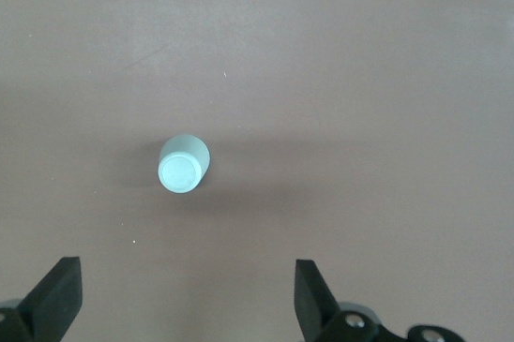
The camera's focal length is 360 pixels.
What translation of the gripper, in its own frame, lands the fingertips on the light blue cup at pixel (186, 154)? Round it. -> Go 1 inch left, 0 inches up and 12 inches forward.
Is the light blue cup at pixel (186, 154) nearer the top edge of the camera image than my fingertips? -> Yes.
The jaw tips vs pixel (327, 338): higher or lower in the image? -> In the image, the jaw tips appear higher than pixel (327, 338).
